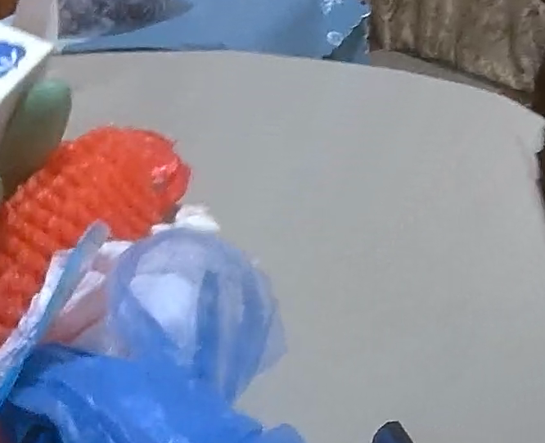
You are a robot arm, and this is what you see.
the spot at pixel <96, 52> to the crumpled blue plastic bag at pixel <158, 410> dist ... 20.2 inches
the spot at pixel <295, 301> to the spot at pixel <348, 280> straight line ... 1.1 inches
estimated depth of the crumpled blue plastic bag at pixel <158, 410> ... 4.2 inches
more distant: the spot at pixel <295, 301> or the spot at pixel <352, 97> ... the spot at pixel <352, 97>
depth to the spot at pixel <96, 52> ... 20.7 inches
depth at the spot at pixel <10, 164> ... 6.2 inches
viewer distance to the spot at pixel <348, 280> ... 8.7 inches
real distance the spot at pixel <175, 24> to the spot at pixel <498, 118> ... 16.4 inches
